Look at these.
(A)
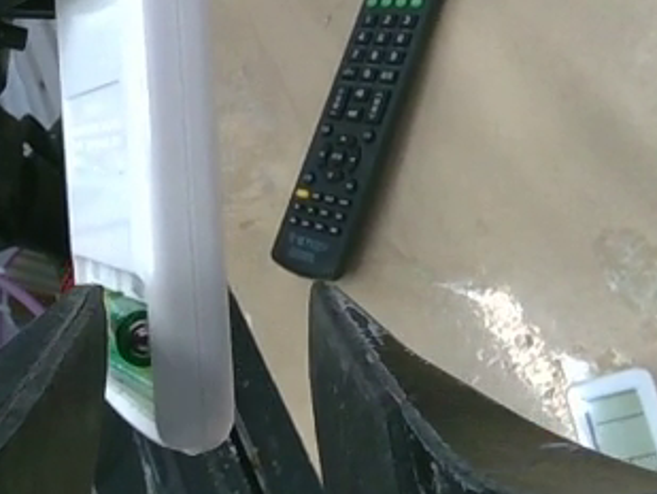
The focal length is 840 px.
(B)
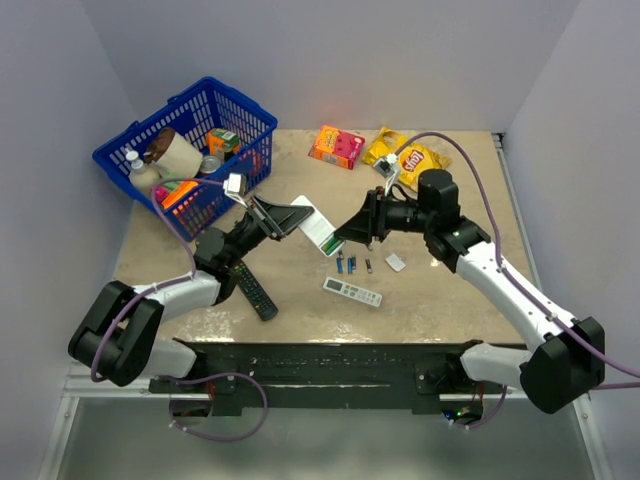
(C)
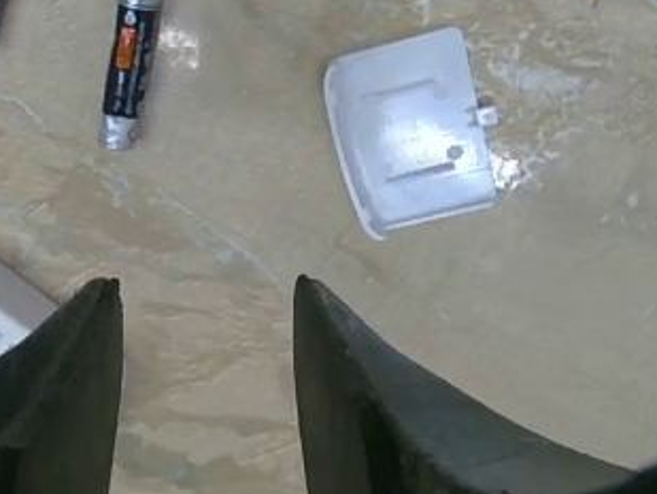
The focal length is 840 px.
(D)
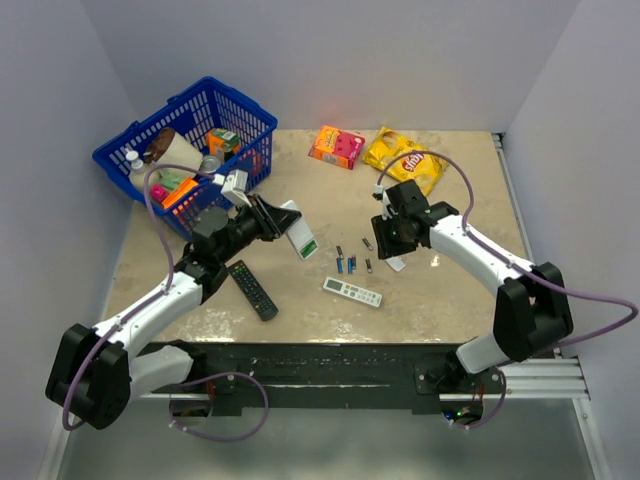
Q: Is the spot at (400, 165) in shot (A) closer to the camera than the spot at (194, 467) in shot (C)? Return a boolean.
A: False
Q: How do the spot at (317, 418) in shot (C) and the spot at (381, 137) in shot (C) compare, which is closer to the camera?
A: spot at (317, 418) in shot (C)
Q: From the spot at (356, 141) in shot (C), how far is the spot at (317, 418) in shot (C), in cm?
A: 11
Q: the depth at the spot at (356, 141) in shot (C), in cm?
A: 22
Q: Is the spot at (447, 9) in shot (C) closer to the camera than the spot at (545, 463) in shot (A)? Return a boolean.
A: False
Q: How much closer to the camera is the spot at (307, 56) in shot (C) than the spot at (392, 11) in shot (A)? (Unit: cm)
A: 25
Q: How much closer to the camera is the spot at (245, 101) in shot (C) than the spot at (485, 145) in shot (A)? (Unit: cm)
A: 21
